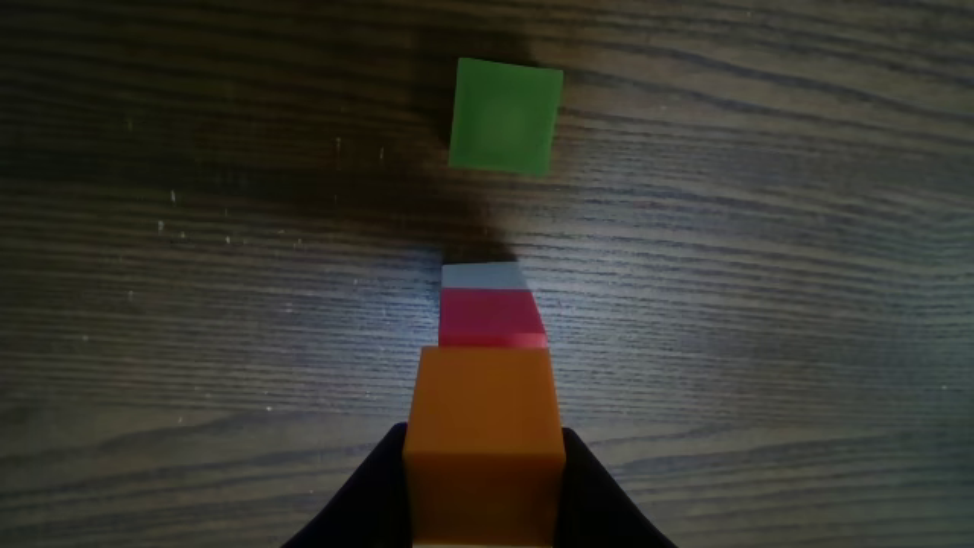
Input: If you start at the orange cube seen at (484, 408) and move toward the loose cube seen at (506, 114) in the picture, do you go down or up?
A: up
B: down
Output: A
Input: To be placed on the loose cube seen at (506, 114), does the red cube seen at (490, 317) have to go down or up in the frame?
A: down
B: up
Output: B
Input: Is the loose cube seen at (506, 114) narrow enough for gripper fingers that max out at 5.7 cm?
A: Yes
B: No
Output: A
